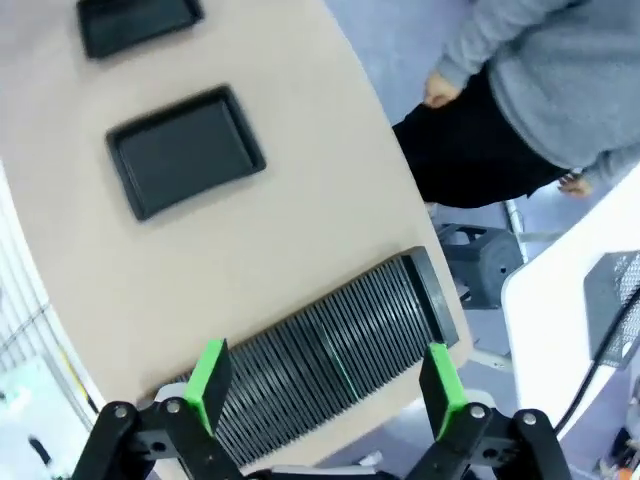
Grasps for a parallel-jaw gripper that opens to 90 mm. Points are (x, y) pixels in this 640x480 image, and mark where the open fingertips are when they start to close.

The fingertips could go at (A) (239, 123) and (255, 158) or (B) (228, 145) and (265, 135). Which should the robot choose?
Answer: B

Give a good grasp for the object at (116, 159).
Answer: [[144, 110], [174, 130]]

